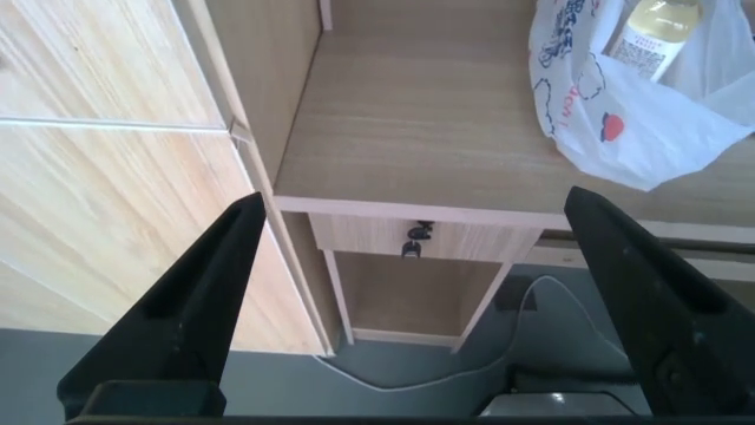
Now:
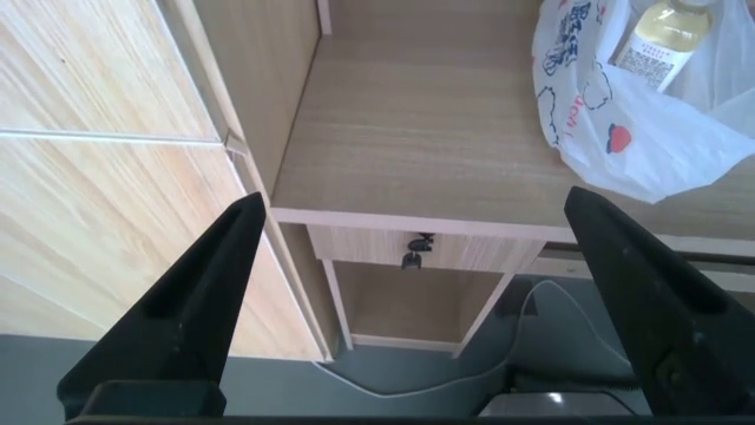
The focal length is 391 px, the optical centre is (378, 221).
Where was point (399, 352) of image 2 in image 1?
[399, 346]
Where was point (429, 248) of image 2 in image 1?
[429, 236]
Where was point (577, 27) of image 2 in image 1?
[572, 20]
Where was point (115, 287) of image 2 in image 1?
[120, 278]
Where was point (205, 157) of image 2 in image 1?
[211, 145]
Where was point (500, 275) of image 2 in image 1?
[499, 265]
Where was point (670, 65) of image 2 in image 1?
[662, 56]
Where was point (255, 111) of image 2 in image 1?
[259, 101]
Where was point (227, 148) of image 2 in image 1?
[231, 135]
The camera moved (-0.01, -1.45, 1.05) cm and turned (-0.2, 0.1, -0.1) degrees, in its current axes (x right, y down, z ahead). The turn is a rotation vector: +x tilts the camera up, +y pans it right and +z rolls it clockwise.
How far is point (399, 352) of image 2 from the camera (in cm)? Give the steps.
Same point in image 1: (399, 346)
Lens distortion: small
Corrected for the turn = (399, 346) rotated by (0.2, -0.1, 0.1) degrees = (398, 345)
Parallax in y = 345 − 352 = -7 px, too small to triangulate
Depth by eye ≈ 102.4 cm
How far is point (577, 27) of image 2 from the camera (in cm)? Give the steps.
Same point in image 1: (572, 20)
Lens distortion: small
Corrected for the turn = (572, 20) rotated by (0.2, -0.1, 0.1) degrees = (572, 19)
Parallax in y = 19 − 27 = -8 px, too small to triangulate
Depth by eye ≈ 44.9 cm
